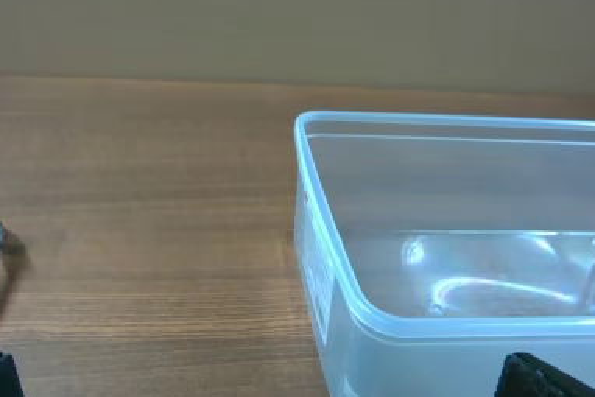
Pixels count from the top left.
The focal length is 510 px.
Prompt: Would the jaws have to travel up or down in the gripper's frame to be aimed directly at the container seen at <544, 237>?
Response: down

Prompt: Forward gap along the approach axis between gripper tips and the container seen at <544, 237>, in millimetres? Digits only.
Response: 279

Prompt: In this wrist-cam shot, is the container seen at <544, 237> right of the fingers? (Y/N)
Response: Y.

